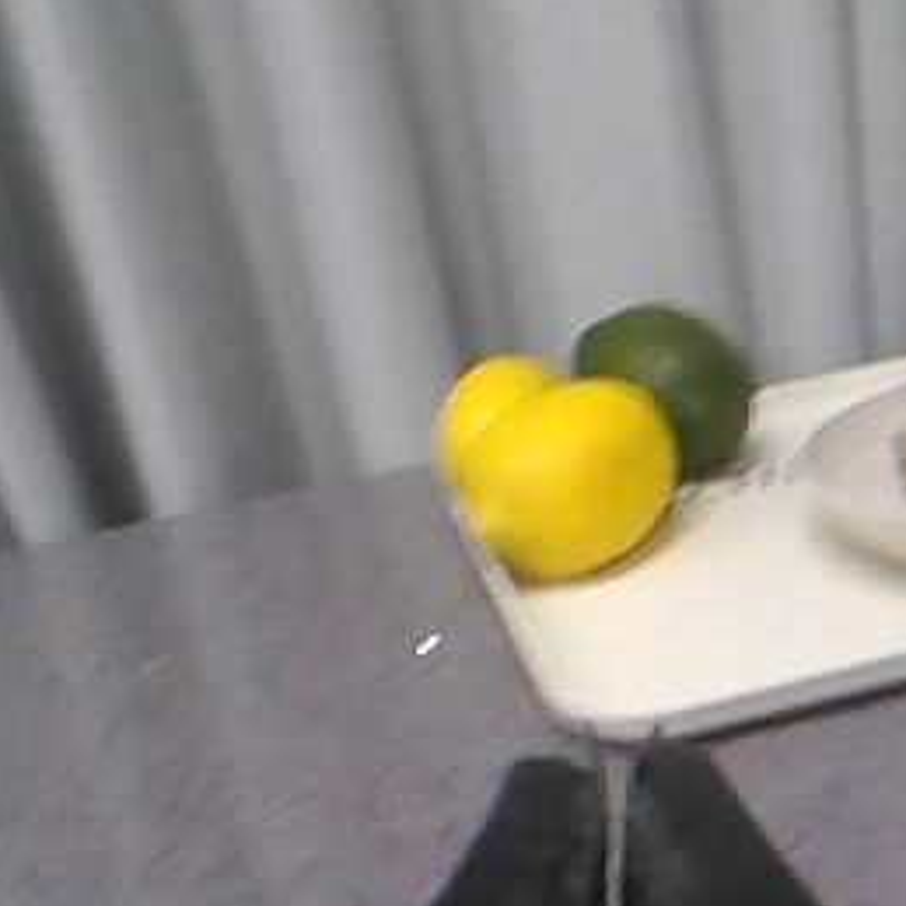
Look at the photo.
Operator: Moving the tray at column 750, row 613 toward the lemon at column 571, row 473: is that a move to the left or to the right in this view?
Robot: Left.
Operator: In this photo, which way must the tray at column 750, row 613 travel vertically to reach the lemon at column 571, row 473: up or down?
Robot: Up.
Operator: If the fingers spread to 200mm, is the lemon at column 571, row 473 too wide for them?
Robot: No.
